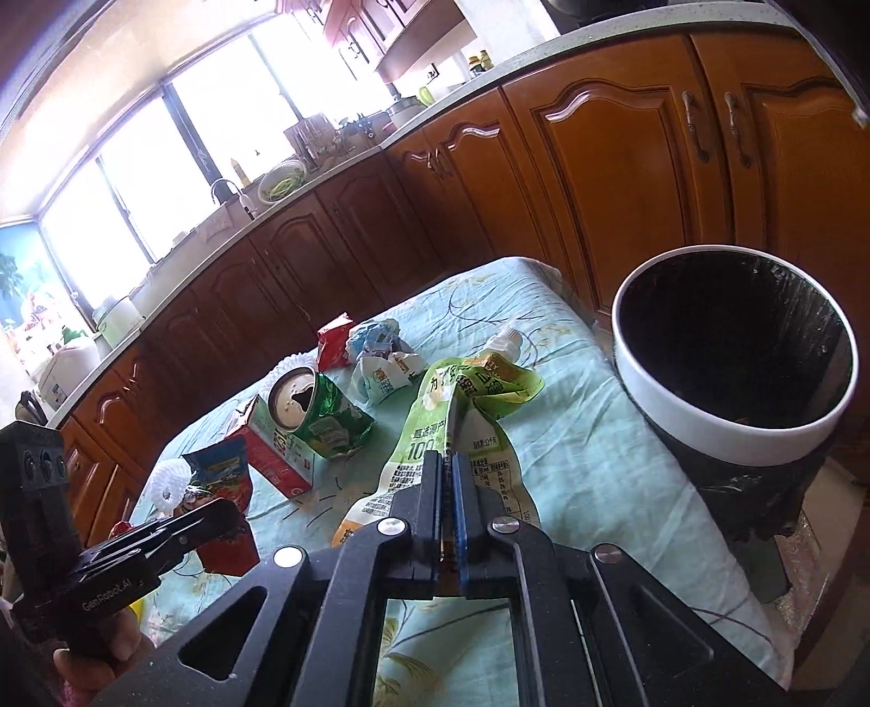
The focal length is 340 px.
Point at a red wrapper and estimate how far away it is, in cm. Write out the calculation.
Pixel: (333, 335)
Opposite edges: (334, 367), (336, 317)
Apparent size = sqrt((336 - 334)**2 + (367 - 317)**2) = 50 px
Physical size ~ 6.1 cm
Distance = focal length * physical size / apparent size = 340 * 6.1 / 50 = 41.5 cm
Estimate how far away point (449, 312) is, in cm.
37.8
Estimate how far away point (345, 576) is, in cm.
6.1
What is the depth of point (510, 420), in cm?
22.5
